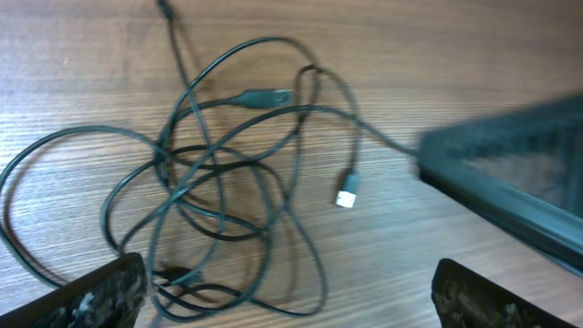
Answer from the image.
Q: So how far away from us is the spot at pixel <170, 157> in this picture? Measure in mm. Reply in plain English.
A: I'd say 221 mm.
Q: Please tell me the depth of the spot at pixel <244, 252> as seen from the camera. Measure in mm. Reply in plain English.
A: It's about 236 mm away.
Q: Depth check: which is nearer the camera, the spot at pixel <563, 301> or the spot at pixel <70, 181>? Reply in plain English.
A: The spot at pixel <70, 181> is in front.
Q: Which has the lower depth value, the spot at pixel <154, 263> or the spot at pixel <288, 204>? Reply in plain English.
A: The spot at pixel <154, 263>, I think.
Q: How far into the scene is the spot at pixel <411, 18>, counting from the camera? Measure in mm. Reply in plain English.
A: Depth: 306 mm.
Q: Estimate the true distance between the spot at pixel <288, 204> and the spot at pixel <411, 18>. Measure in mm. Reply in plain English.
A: That's roughly 229 mm.
